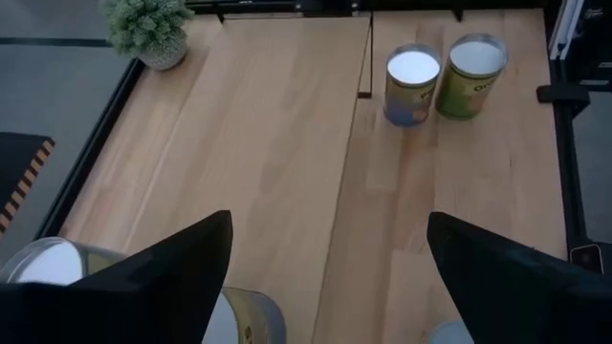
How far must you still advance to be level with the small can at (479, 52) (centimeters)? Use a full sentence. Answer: Ignoring sideways offset, the small can at (479, 52) is ahead of the fingertips along the tool axis by 31.3 centimeters.
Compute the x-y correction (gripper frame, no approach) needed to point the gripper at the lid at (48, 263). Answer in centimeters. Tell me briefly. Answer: Go 18.3 centimeters to the left and 6.9 centimeters down.
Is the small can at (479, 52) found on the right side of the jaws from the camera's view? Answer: Yes
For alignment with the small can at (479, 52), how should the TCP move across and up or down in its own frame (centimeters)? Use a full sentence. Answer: It's 20.1 centimeters to the right and 6.9 centimeters up in the gripper's frame.
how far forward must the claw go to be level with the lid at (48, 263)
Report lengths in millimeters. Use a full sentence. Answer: The lid at (48, 263) lies ahead of the gripper tips, along the gripper axis, by 74 millimeters.
